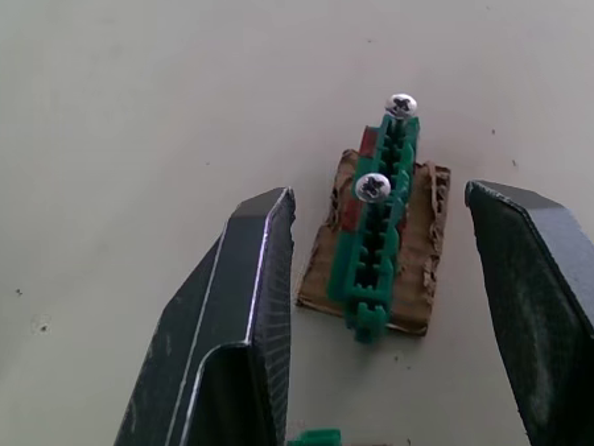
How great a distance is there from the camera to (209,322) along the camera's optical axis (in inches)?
2.53

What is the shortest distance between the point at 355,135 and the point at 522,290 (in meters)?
0.062

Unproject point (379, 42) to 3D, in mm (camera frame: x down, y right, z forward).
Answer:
(-48, 22, 135)

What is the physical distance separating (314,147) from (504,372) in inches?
2.54

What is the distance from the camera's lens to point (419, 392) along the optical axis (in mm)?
92

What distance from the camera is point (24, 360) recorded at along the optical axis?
105 mm

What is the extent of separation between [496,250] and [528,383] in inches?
0.98

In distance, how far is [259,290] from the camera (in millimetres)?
68

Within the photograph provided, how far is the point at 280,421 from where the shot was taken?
75mm

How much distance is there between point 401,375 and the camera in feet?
0.313

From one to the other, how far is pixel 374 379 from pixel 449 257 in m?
0.030

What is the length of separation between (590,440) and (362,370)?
41 millimetres

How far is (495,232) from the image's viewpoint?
9.0 cm

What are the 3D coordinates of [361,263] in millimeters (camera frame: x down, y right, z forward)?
(8, 12, 99)

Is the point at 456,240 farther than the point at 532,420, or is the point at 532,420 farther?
the point at 456,240

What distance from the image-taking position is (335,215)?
11.1 cm

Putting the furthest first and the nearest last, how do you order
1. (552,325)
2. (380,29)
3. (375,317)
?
1. (380,29)
2. (375,317)
3. (552,325)

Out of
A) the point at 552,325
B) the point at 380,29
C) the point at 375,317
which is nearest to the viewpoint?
the point at 552,325

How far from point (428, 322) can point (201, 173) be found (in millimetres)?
62

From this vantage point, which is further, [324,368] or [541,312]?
[324,368]

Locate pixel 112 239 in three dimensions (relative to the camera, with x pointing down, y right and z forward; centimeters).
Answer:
(0.3, -4.0, 11.6)

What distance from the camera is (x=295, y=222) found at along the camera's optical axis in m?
0.117

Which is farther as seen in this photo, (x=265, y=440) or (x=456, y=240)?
(x=456, y=240)
